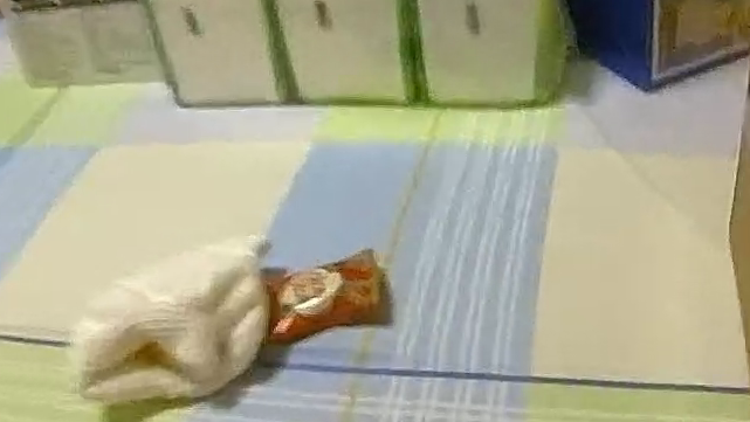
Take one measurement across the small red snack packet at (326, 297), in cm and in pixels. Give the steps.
True size ≈ 5.6 cm
Edges: (269, 310), (388, 285)
Apparent size = √((388 - 269)² + (310 - 285)²) = 122 px
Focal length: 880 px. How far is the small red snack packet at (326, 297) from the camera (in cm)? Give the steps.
Depth = focal length × true size / apparent size = 880 × 5.6 / 122 = 40.4 cm
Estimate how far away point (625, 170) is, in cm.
45.2
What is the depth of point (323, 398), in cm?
37.8
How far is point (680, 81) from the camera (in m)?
0.505
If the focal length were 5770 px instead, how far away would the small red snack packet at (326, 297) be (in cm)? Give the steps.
Depth = focal length × true size / apparent size = 5770 × 5.6 / 122 = 264.9 cm
